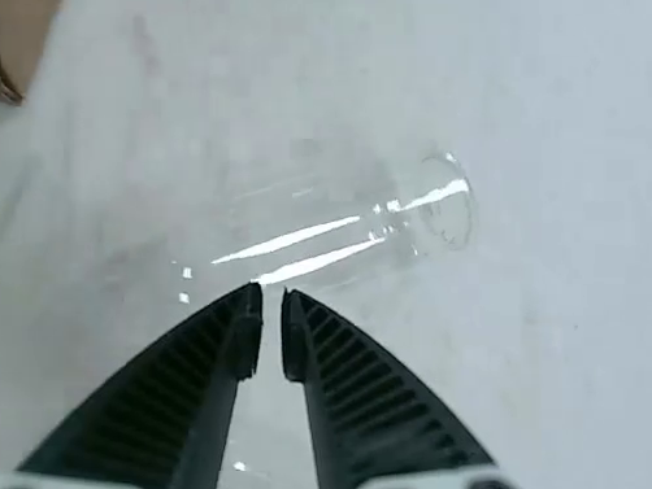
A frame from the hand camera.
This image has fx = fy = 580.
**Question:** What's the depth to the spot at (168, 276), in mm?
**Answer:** about 189 millimeters

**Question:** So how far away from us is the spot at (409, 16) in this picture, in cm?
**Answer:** about 23.9 centimeters

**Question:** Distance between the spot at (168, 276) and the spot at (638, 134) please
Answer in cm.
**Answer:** about 20.1 centimeters

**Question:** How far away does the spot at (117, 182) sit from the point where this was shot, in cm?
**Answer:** about 19.3 centimeters

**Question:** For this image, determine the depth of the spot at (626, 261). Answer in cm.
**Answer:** about 23.4 centimeters

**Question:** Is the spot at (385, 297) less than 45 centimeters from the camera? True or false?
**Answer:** true

